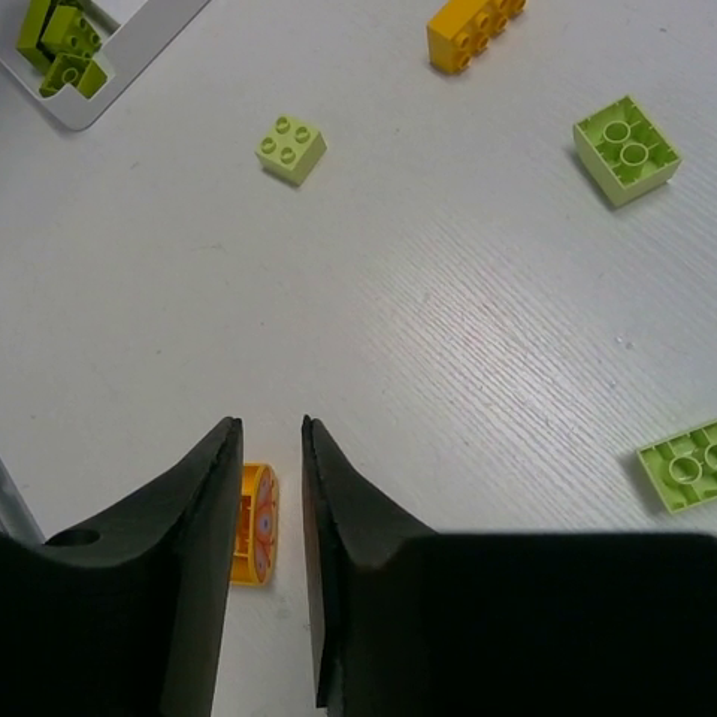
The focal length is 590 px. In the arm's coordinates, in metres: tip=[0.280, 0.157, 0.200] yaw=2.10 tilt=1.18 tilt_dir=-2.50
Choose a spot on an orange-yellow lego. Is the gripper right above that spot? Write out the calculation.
Orange-yellow lego: at (257, 526)
Spot straight below the gripper: (376, 488)
Offset right in the image ≈ -0.057 m
Offset up in the image ≈ -0.021 m
Image right, in the arm's axes = (cos(yaw), sin(yaw)) = (cos(2.10), sin(2.10)) = (-0.505, 0.863)
Image up, in the arm's axes = (-sin(yaw), cos(yaw)) = (-0.863, -0.505)
Move = offset right · image right + offset up · image up = -0.057 · (-0.505, 0.863) + (-0.021) · (-0.863, -0.505) = (0.047, -0.039) m
Goal = tip + move = (0.280, 0.157) + (0.047, -0.039) = (0.327, 0.118) m
Length of the move = √(0.047² + (-0.039)²) = 0.061 m
Lined up (within 0.02 m)? 0.061 ≥ 0.02, so no
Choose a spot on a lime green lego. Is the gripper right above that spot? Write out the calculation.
Lime green lego: at (626, 153)
Spot straight below the gripper: (376, 488)
Offset right in the image ≈ 0.143 m
Offset up in the image ≈ 0.170 m
Image right, in the arm's axes = (cos(yaw), sin(yaw)) = (cos(2.10), sin(2.10)) = (-0.505, 0.863)
Image up, in the arm's axes = (-sin(yaw), cos(yaw)) = (-0.863, -0.505)
Move = offset right · image right + offset up · image up = 0.143 · (-0.505, 0.863) + 0.170 · (-0.863, -0.505) = (-0.219, 0.038) m
Goal = tip + move = (0.280, 0.157) + (-0.219, 0.038) = (0.061, 0.195) m
Length of the move = √((-0.219)² + 0.038²) = 0.222 m
Lined up (within 0.02 m)? 0.222 ≥ 0.02, so no
